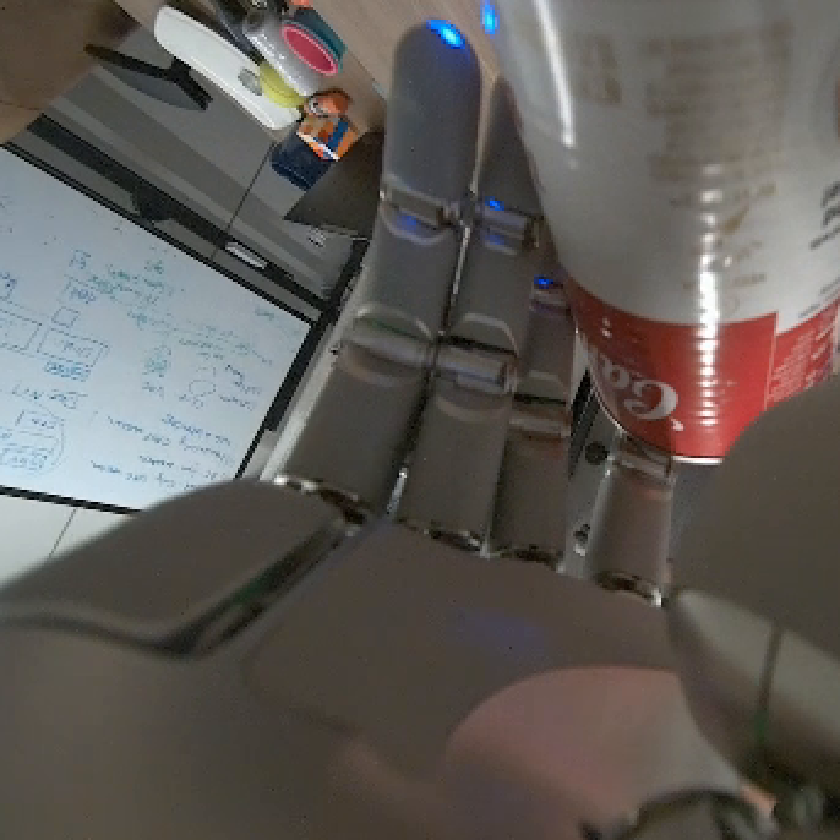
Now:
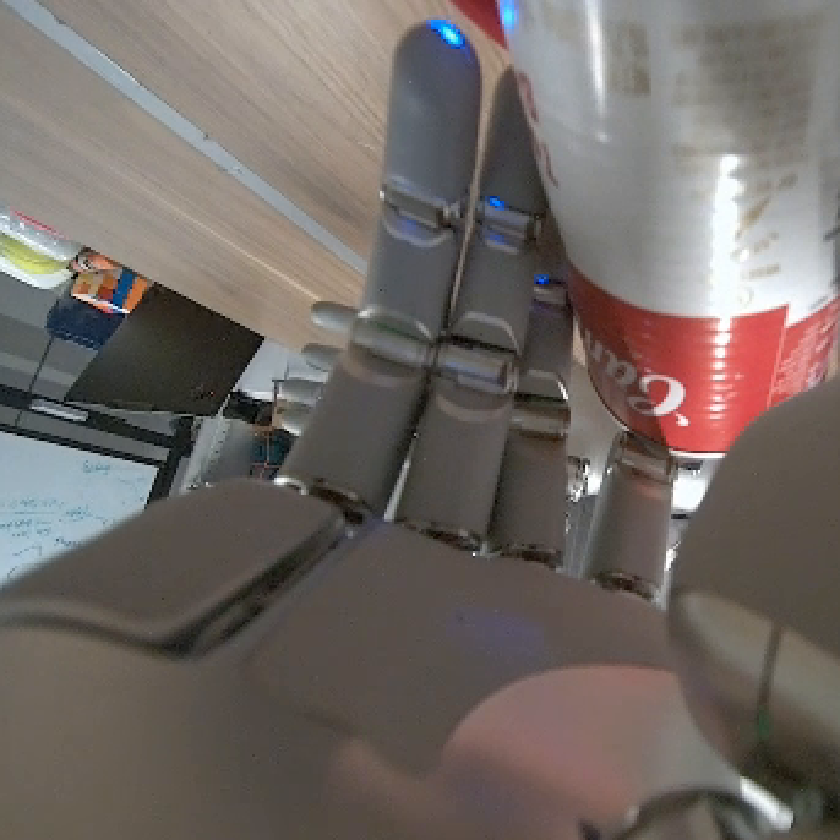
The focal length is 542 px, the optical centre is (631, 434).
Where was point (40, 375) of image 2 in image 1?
[234, 223]
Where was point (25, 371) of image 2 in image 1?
[222, 216]
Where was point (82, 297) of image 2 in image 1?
[305, 138]
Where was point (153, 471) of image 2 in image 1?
[306, 327]
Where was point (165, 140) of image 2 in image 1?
out of view
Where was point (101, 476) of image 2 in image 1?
[267, 321]
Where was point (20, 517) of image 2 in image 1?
[205, 340]
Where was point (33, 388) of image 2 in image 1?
[229, 230]
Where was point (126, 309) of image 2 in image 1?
[336, 155]
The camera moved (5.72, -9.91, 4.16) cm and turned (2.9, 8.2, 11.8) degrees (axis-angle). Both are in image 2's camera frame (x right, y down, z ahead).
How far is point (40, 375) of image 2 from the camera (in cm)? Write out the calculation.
In image 1: (234, 223)
Lens distortion: small, but non-square pixels can throw off triangulation
Depth by eye ≈ 165.8 cm
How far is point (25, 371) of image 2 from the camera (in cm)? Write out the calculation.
In image 1: (222, 216)
Lens distortion: small, but non-square pixels can throw off triangulation
Depth by eye ≈ 161.9 cm
